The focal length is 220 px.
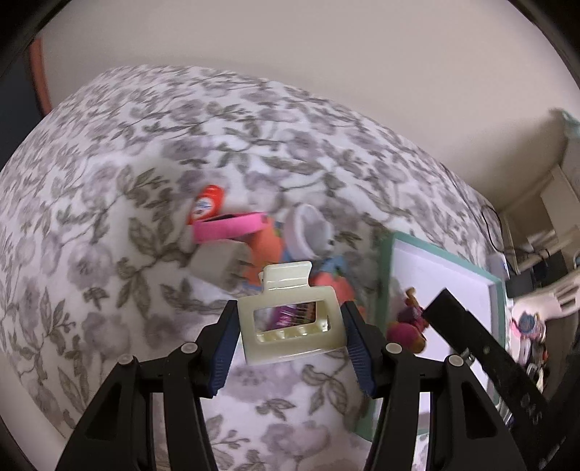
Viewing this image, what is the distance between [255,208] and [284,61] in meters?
0.369

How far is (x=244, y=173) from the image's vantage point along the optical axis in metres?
0.257

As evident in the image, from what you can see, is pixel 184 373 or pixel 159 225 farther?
pixel 159 225

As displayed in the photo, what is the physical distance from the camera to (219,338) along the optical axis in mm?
81

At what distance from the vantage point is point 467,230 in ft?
1.081

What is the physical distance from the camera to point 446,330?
124 mm

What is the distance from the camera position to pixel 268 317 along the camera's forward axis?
197 millimetres

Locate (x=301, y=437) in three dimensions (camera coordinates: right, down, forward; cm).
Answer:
(1.1, 17.7, 15.3)

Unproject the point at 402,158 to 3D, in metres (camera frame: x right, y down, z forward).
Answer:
(0.216, -0.172, 0.359)

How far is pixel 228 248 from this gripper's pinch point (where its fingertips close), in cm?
7.4

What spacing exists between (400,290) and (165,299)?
0.831 feet

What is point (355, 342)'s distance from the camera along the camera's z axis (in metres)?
0.090

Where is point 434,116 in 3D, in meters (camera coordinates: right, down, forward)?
(0.317, -0.291, 0.343)

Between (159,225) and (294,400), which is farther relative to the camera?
(159,225)

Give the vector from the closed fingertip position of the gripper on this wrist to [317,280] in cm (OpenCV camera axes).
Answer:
(2.2, -1.0, 4.4)

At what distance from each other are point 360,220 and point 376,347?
0.211 meters

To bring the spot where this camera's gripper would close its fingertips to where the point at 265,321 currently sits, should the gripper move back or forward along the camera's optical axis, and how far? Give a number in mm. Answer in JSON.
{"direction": "forward", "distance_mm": 64}

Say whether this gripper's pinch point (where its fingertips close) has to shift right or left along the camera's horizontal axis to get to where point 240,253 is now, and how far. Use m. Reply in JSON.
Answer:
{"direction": "left", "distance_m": 0.039}

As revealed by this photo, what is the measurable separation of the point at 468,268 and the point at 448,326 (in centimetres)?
21.8

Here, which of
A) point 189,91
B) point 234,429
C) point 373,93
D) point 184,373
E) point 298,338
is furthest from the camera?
point 373,93

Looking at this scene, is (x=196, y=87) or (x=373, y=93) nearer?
(x=196, y=87)

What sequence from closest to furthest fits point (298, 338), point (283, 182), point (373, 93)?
point (298, 338) → point (283, 182) → point (373, 93)

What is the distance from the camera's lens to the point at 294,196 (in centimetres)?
26.0

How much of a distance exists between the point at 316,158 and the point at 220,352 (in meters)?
0.283

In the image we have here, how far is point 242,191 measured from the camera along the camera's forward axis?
0.246 m

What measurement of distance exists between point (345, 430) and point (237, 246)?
0.208 meters

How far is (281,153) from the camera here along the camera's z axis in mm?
282
